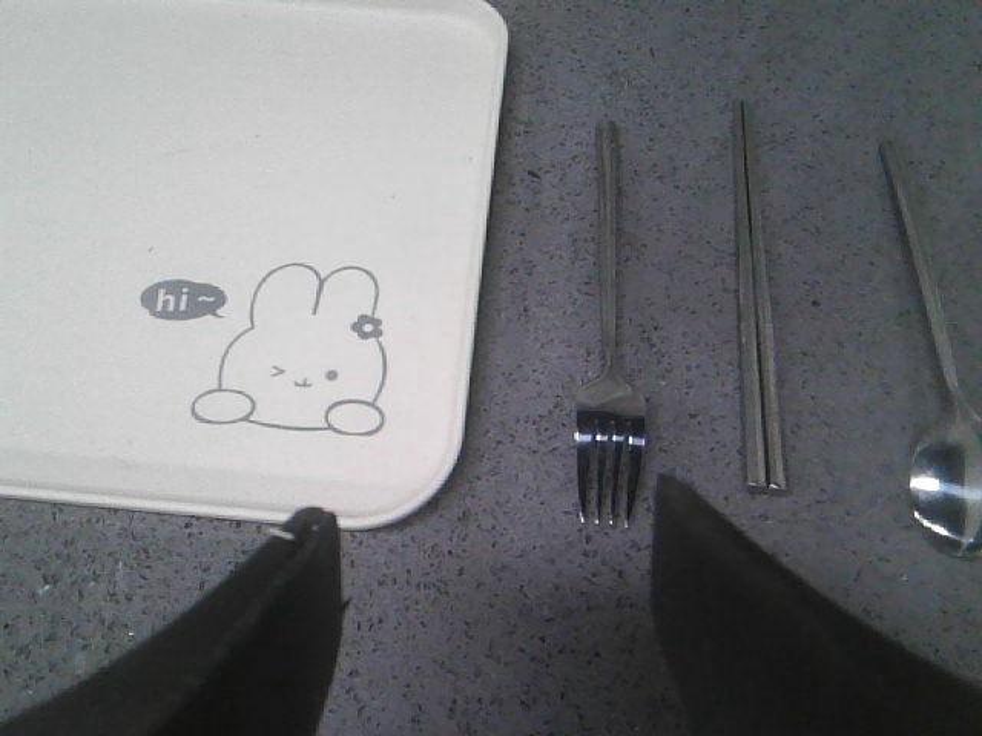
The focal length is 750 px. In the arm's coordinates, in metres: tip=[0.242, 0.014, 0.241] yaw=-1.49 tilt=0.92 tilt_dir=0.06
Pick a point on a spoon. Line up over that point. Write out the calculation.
Spoon: pixel (952, 474)
Spot straight below the gripper: (497, 689)
Gap right in the image ≈ 0.156 m
Gap up in the image ≈ 0.065 m
Image right, in the arm's axes = (cos(yaw), sin(yaw)) = (cos(-1.49), sin(-1.49)) = (0.081, -0.997)
Image up, in the arm's axes = (-sin(yaw), cos(yaw)) = (0.997, 0.081)
Move = gap right × image right + gap up × image up = 0.156 × (0.081, -0.997) + 0.065 × (0.997, 0.081) = (0.077, -0.150) m
New position = tip + move = (0.242, 0.014) + (0.077, -0.150) = (0.319, -0.136) m
Length of the move = √(0.077² + (-0.150)²) = 0.169 m
Lined up to begin with (within 0.02 m)? 0.169 ≥ 0.02, so no
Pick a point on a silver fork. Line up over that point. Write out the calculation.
Silver fork: pixel (609, 308)
Spot straight below the gripper: (497, 689)
Gap right in the image ≈ 0.045 m
Gap up in the image ≈ 0.132 m
Image right, in the arm's axes = (cos(yaw), sin(yaw)) = (cos(-1.49), sin(-1.49)) = (0.081, -0.997)
Image up, in the arm's axes = (-sin(yaw), cos(yaw)) = (0.997, 0.081)
Move = gap right × image right + gap up × image up = 0.045 × (0.081, -0.997) + 0.132 × (0.997, 0.081) = (0.135, -0.034) m
New position = tip + move = (0.242, 0.014) + (0.135, -0.034) = (0.377, -0.020) m
Length of the move = √(0.135² + (-0.034)²) = 0.139 m
Lined up to begin with (within 0.02 m)? 0.139 ≥ 0.02, so no
